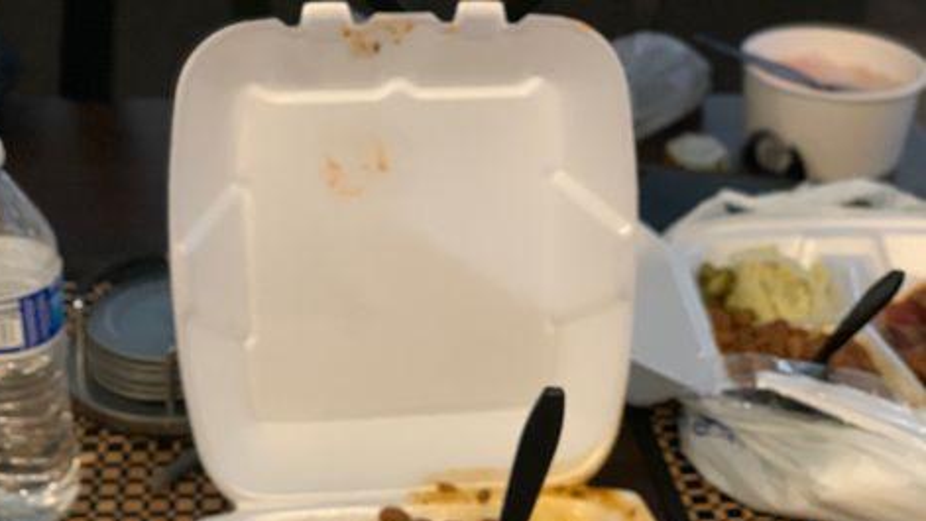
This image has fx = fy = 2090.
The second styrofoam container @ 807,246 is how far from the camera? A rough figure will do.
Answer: 1.2 metres from the camera.
